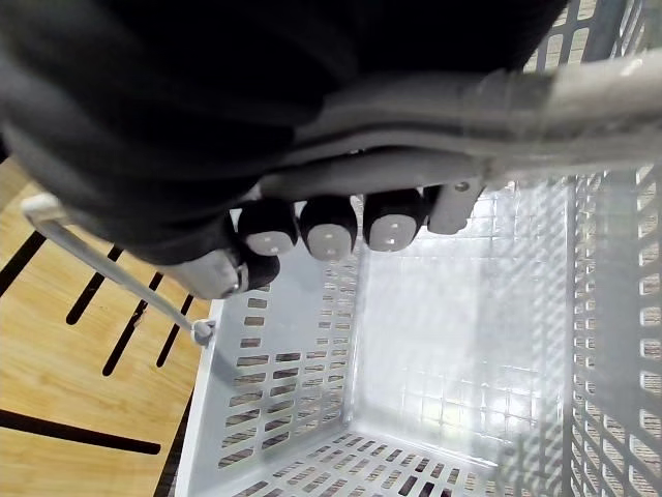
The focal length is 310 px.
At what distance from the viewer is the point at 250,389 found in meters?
0.243

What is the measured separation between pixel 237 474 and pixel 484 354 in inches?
9.32

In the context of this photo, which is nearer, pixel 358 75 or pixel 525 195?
pixel 358 75

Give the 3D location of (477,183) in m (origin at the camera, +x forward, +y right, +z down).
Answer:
(0.072, 0.036, -0.018)

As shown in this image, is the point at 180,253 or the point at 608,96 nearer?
the point at 608,96

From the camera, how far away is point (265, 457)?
0.257 m

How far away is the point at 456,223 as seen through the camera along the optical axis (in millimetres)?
101

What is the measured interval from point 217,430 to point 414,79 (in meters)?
0.241

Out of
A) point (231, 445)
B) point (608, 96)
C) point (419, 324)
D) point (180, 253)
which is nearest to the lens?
point (608, 96)

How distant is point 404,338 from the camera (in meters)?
0.335

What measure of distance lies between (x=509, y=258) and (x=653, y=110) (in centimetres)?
27.4

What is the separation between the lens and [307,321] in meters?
0.291

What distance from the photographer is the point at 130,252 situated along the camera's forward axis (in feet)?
0.249

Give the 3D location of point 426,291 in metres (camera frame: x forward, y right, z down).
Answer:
(0.331, 0.110, 0.032)

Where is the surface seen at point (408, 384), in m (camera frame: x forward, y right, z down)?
(0.325, 0.088, 0.129)

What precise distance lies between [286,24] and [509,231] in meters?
0.311

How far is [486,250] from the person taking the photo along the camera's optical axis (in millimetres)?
303

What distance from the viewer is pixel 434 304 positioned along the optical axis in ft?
1.065

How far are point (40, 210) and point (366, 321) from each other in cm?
30.8

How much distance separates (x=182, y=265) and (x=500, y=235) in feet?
0.982

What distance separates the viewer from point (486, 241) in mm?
303

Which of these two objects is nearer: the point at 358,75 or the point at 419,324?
the point at 358,75

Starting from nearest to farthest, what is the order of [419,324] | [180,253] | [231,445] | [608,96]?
[608,96], [180,253], [231,445], [419,324]
